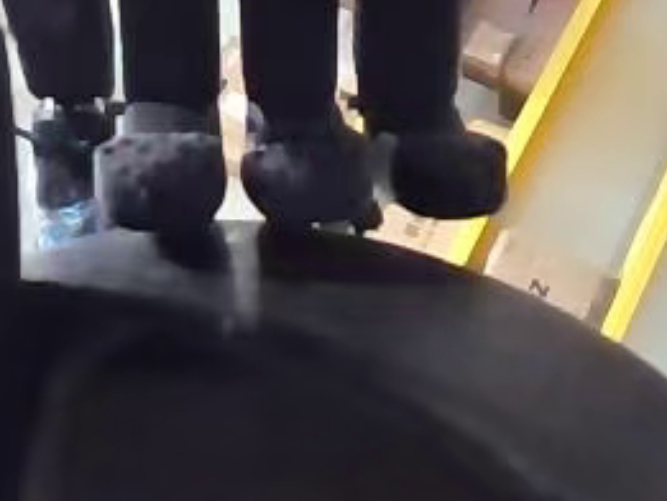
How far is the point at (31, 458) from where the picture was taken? Estimated at 7.8 cm.
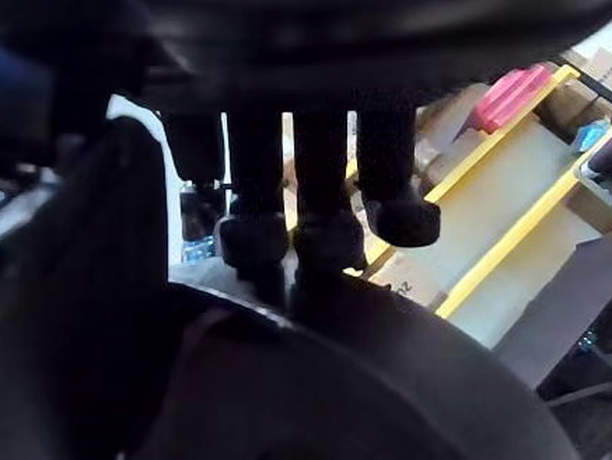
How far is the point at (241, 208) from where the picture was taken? Estimated at 11.2 cm.
